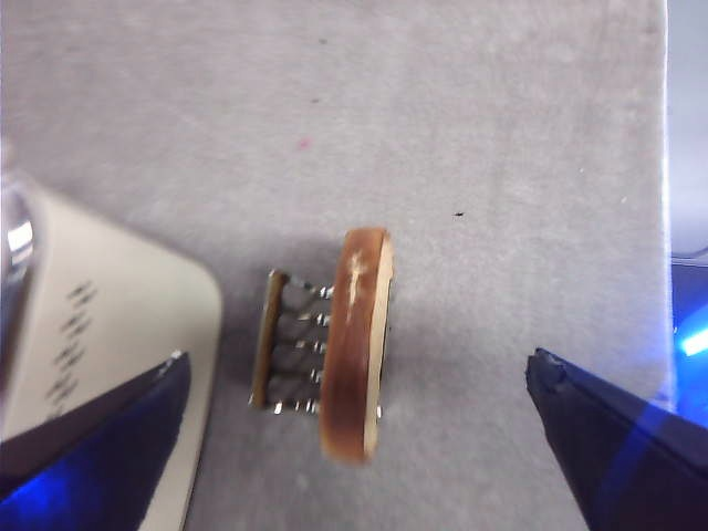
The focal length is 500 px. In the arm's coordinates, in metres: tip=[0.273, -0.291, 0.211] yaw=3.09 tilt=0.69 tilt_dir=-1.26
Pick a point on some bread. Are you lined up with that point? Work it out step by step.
Bread: pixel (356, 343)
Spot straight below the gripper: (453, 391)
Offset right in the image ≈ -0.021 m
Offset up in the image ≈ 0.015 m
Image right, in the arm's axes = (cos(yaw), sin(yaw)) = (cos(3.09), sin(3.09)) = (-0.999, 0.052)
Image up, in the arm's axes = (-sin(yaw), cos(yaw)) = (-0.052, -0.999)
Move = offset right × image right + offset up × image up = -0.021 × (-0.999, 0.052) + 0.015 × (-0.052, -0.999) = (0.020, -0.016) m
New position = tip + move = (0.273, -0.291) + (0.020, -0.016) = (0.293, -0.307) m
Distance to move = √(0.020² + (-0.016)²) = 0.026 m
Lined up (within 0.02 m)? 0.026 ≥ 0.02, so no
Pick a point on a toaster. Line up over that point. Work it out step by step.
Toaster: pixel (100, 332)
Spot straight below the gripper: (453, 391)
Offset right in the image ≈ -0.147 m
Offset up in the image ≈ 0.025 m
Image right, in the arm's axes = (cos(yaw), sin(yaw)) = (cos(3.09), sin(3.09)) = (-0.999, 0.052)
Image up, in the arm's axes = (-sin(yaw), cos(yaw)) = (-0.052, -0.999)
Move = offset right × image right + offset up × image up = -0.147 × (-0.999, 0.052) + 0.025 × (-0.052, -0.999) = (0.146, -0.033) m
New position = tip + move = (0.273, -0.291) + (0.146, -0.033) = (0.419, -0.324) m
Distance to move = √(0.146² + (-0.033)²) = 0.150 m
Lined up already (within 0.02 m)? 0.150 ≥ 0.02, so no
